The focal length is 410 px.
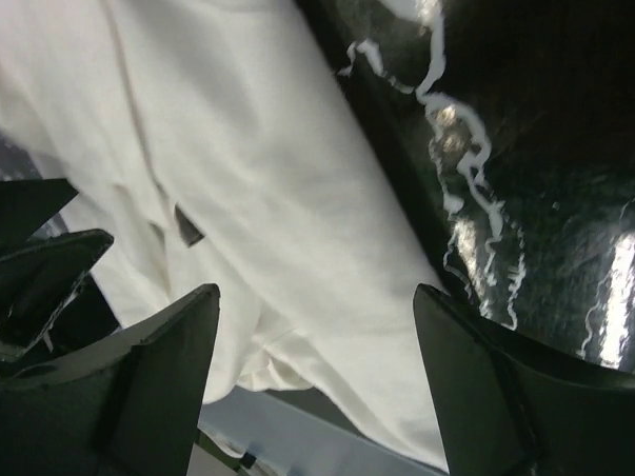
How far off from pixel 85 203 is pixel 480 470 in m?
0.299

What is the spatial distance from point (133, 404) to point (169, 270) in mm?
185

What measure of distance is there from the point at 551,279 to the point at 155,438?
0.445 feet

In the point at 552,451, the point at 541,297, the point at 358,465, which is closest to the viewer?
the point at 552,451

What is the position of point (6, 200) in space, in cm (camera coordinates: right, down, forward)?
(-21.1, -2.5, 27.8)

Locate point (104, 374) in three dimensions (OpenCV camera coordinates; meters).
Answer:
(-0.038, 0.024, 0.074)

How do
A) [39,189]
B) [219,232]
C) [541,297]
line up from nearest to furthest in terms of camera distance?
[541,297]
[219,232]
[39,189]

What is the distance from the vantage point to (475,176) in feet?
0.444

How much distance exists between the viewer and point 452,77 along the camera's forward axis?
11.8cm

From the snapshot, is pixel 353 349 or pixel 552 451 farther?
pixel 353 349

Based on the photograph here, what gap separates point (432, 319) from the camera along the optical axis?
129 millimetres

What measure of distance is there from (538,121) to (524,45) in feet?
0.070

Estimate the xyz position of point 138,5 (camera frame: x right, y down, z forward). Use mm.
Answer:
(-63, -82, 145)

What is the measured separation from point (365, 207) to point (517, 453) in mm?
94

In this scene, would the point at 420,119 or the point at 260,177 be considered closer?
the point at 420,119

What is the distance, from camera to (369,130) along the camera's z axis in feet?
0.479

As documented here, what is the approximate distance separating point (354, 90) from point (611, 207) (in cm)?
8.6

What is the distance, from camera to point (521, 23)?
0.329ft

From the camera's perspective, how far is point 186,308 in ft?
0.392

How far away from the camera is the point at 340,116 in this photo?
139 mm

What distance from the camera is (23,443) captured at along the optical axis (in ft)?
0.184

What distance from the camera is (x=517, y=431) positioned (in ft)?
0.241

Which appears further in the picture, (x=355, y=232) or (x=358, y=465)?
(x=358, y=465)
